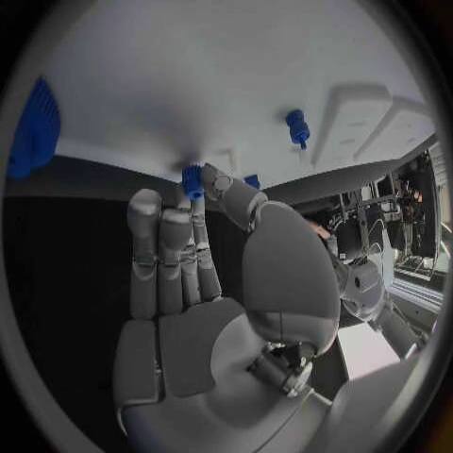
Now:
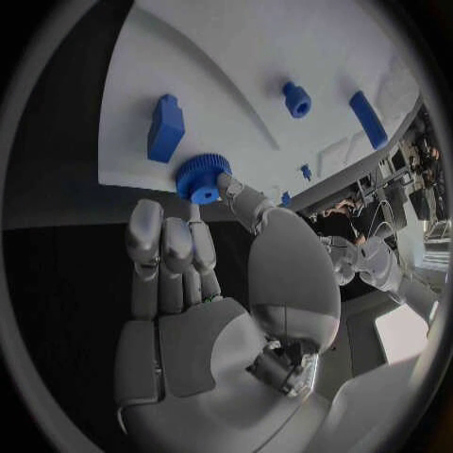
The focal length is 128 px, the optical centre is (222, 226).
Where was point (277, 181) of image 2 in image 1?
[232, 140]
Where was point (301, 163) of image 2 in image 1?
[288, 102]
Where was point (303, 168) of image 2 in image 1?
[291, 118]
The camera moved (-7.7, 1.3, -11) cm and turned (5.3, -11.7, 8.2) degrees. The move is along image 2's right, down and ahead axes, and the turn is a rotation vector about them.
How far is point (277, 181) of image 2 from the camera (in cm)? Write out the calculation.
Same point in image 1: (232, 140)
Lens distortion: too large to triangulate
Depth by eye ≈ 20.9 cm
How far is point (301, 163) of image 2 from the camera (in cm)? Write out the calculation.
Same point in image 1: (288, 102)
Lens distortion: too large to triangulate
Depth by eye ≈ 16.7 cm
